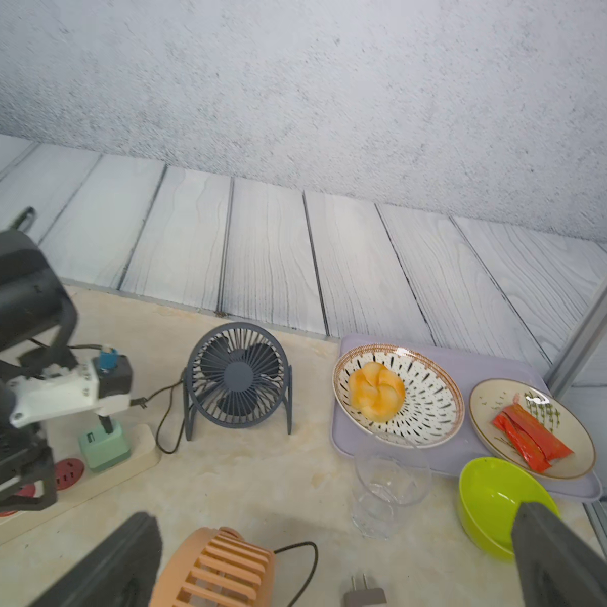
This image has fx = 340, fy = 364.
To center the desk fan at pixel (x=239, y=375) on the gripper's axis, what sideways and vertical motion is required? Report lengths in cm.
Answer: left by 10.6 centimeters and down by 15.8 centimeters
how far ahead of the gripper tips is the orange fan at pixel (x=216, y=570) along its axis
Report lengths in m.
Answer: 0.074 meters
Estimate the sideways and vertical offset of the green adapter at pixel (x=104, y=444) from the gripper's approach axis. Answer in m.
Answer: left by 0.232 meters and down by 0.180 meters
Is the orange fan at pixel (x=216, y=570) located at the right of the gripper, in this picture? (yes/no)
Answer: no
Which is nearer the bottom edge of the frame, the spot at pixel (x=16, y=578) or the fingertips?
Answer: the spot at pixel (x=16, y=578)
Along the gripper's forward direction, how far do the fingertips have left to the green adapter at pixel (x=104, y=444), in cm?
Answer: 20.5 centimeters
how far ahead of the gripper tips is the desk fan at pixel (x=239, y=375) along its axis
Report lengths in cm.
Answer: 29.2 centimeters
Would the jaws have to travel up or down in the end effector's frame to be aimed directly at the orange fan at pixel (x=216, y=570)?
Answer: down
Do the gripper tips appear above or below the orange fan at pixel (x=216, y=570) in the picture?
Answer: above
